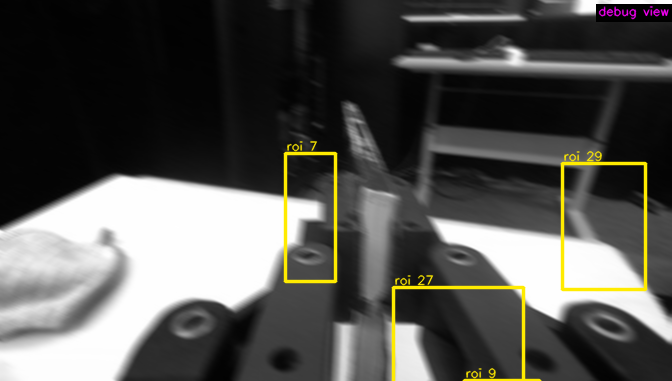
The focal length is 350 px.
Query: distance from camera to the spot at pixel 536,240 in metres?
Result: Roughly 0.43 m
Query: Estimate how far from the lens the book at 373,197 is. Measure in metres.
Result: Roughly 0.08 m
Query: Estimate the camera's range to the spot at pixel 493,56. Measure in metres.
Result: Roughly 1.36 m
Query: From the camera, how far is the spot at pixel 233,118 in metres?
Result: Roughly 1.42 m
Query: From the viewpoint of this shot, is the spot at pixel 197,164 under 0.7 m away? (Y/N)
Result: N
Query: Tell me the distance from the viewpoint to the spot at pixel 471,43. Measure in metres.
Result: Roughly 1.63 m
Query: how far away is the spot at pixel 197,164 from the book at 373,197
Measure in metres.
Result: Roughly 1.59 m
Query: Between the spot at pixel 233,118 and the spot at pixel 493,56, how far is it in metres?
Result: Roughly 1.07 m
